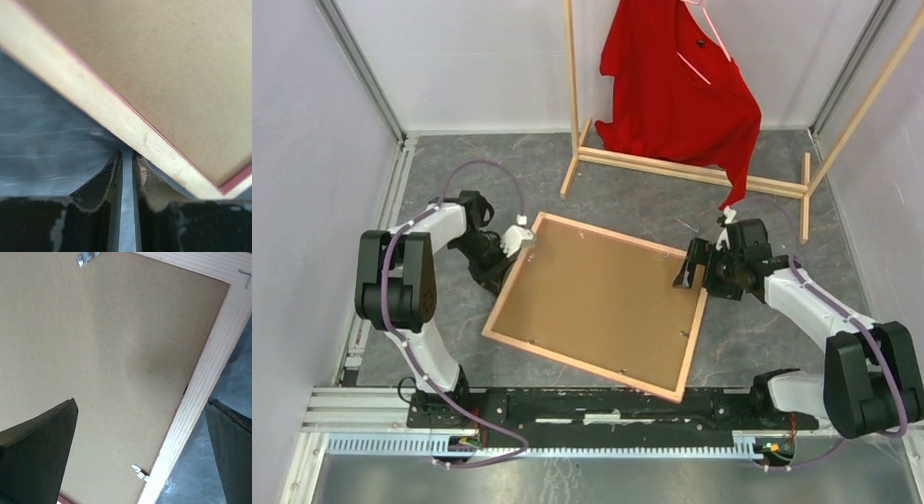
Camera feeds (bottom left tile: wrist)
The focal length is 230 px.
jaw tips to the board at <79, 346> forward along the gripper's pointing direction (mm): 66
side offset from the fingertips to the board at <79, 346> (mm): left: 54
